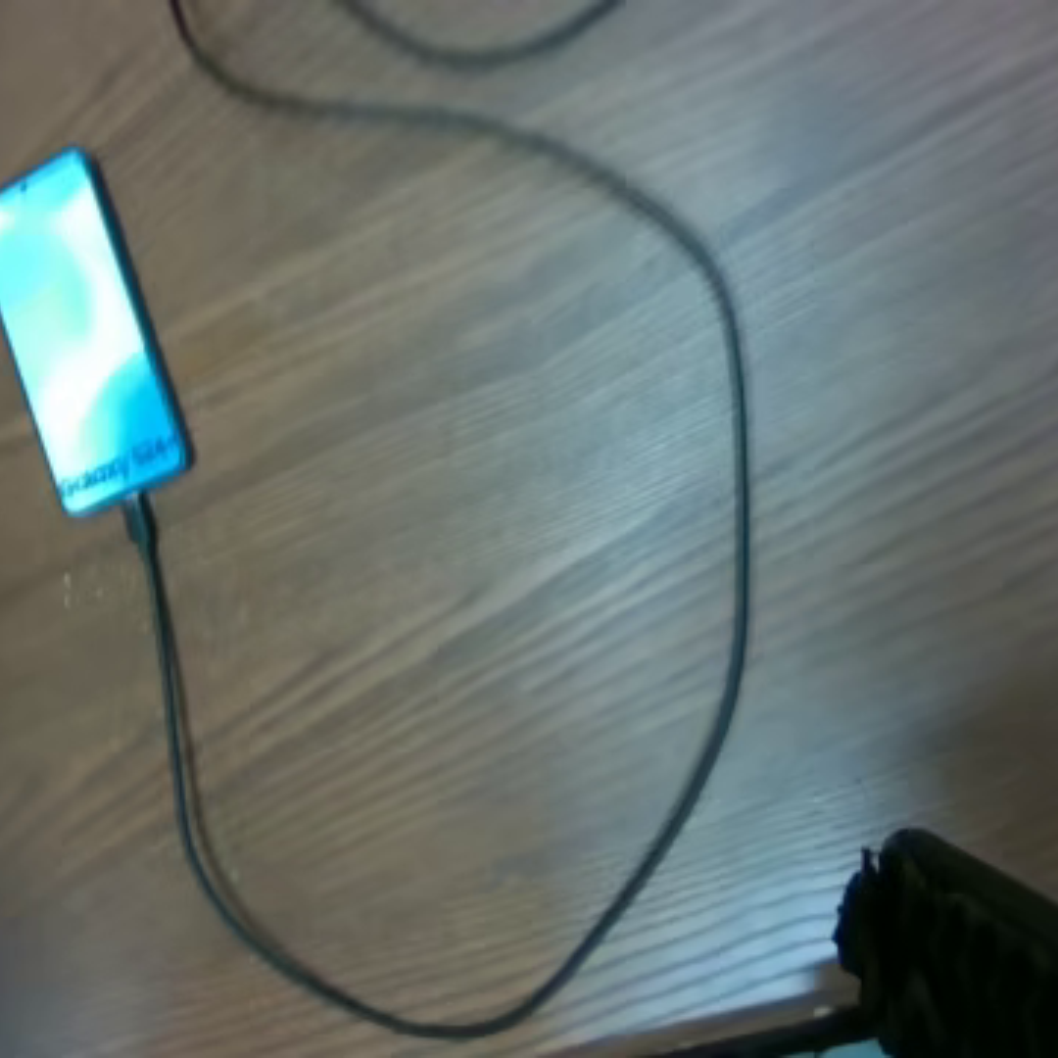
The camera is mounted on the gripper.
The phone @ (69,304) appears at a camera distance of 17.3in.
